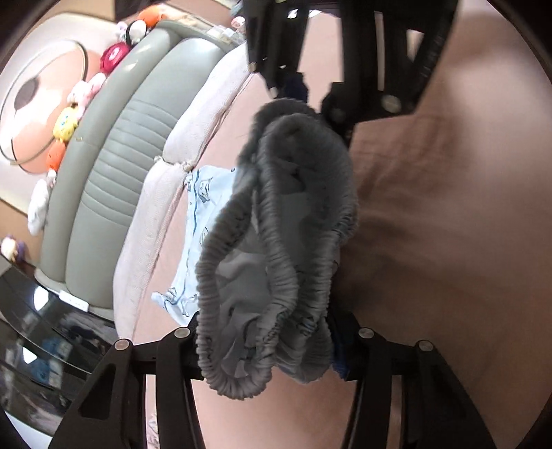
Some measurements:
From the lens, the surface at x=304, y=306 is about 79 mm away.
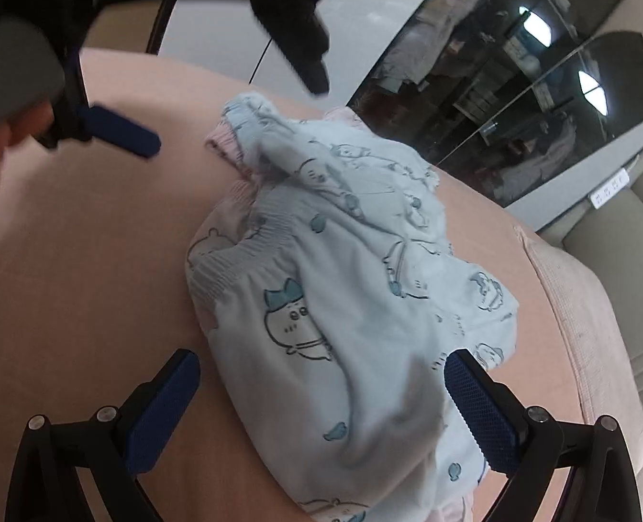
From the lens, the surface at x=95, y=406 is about 89 mm away.
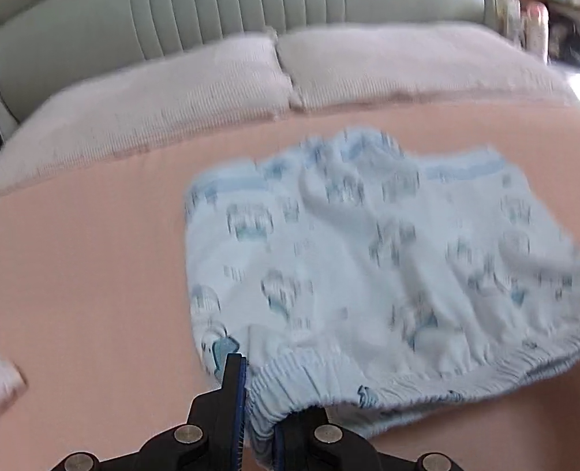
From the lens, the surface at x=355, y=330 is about 225 mm away.
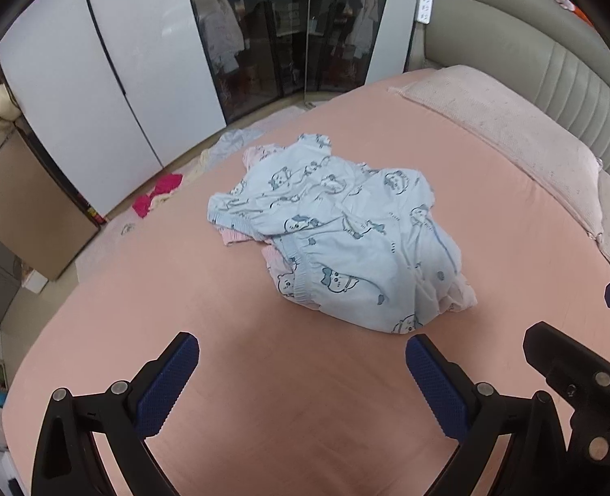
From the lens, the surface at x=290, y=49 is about 1116 mm away.
